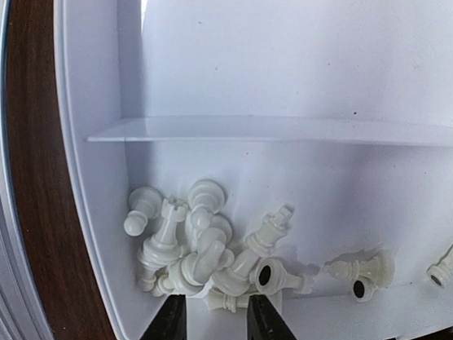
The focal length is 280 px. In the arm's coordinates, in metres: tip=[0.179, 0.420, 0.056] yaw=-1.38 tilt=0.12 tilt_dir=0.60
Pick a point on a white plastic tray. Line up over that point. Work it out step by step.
White plastic tray: at (309, 89)
Where the gripper would land: (219, 269)
Gap right in the picture ≈ 0.036 m
Gap up in the picture ≈ 0.076 m
Picture right, in the arm's axes = (cos(yaw), sin(yaw)) = (cos(-1.38), sin(-1.38)) = (0.190, -0.982)
Picture up, in the arm's axes = (-sin(yaw), cos(yaw)) = (0.982, 0.190)
Move = gap right × picture right + gap up × picture up = 0.036 × (0.190, -0.982) + 0.076 × (0.982, 0.190) = (0.081, -0.021) m
Goal = tip + move = (0.179, 0.420) + (0.081, -0.021) = (0.260, 0.399) m
Length of the move = √(0.081² + (-0.021)²) = 0.084 m
Lined up before the move (within 0.02 m)? 0.084 ≥ 0.02, so no
